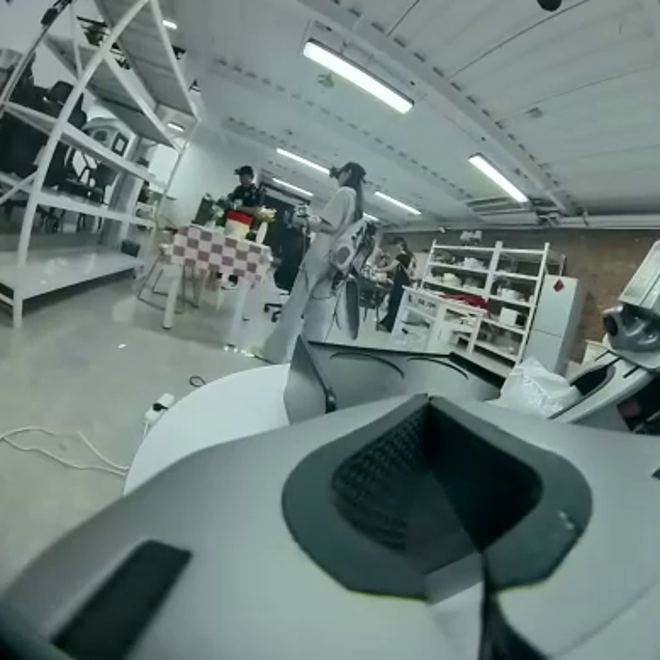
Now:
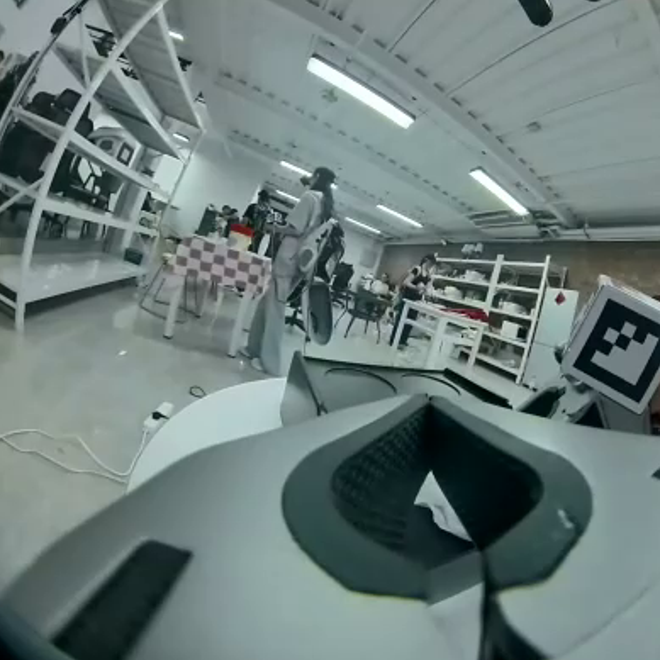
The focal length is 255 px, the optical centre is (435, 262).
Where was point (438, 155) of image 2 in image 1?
[437, 141]
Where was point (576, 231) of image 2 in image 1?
[575, 219]
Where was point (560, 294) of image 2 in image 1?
[559, 281]
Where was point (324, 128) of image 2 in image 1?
[321, 114]
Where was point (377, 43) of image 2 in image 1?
[375, 27]
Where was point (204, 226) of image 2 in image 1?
[201, 215]
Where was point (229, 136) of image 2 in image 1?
[225, 124]
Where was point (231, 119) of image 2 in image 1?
[226, 107]
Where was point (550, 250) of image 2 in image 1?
[549, 237]
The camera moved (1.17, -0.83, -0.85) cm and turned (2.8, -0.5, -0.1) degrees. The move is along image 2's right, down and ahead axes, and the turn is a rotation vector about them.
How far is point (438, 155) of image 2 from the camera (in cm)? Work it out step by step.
Same point in image 1: (437, 141)
Lens distortion: too large to triangulate
Depth: about 378.1 cm
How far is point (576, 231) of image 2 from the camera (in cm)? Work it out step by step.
Same point in image 1: (575, 219)
Lens distortion: too large to triangulate
Depth: about 416.8 cm
